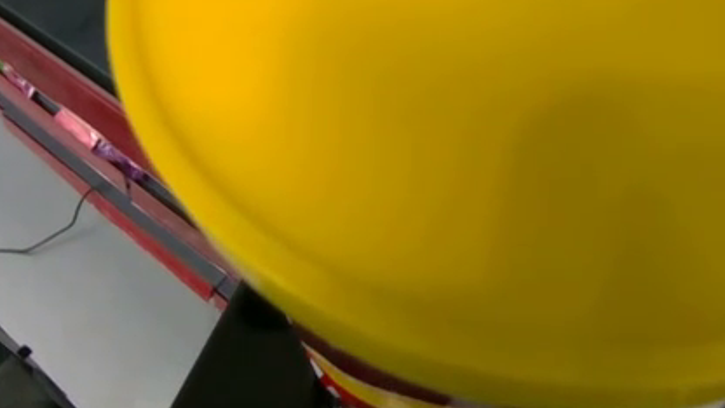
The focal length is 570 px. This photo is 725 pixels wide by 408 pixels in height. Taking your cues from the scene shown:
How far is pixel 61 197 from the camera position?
1.512 metres

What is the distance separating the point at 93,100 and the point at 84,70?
0.021 m

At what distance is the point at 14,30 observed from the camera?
42.9 cm

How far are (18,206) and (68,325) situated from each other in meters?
0.372

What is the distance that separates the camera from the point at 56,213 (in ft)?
4.903

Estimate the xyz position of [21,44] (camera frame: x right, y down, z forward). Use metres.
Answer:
(-0.250, -0.118, 0.430)

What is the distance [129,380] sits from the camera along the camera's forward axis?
1.294 m

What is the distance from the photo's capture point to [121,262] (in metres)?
1.410

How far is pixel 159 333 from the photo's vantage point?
4.320ft

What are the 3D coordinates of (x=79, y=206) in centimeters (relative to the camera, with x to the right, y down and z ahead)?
(-71.4, 0.6, 149.0)

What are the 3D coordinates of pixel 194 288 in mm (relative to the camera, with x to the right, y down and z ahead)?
(-360, 181, 1262)

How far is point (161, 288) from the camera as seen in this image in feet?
4.447

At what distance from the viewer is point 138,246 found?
1417mm

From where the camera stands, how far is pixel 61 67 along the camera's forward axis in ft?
1.321
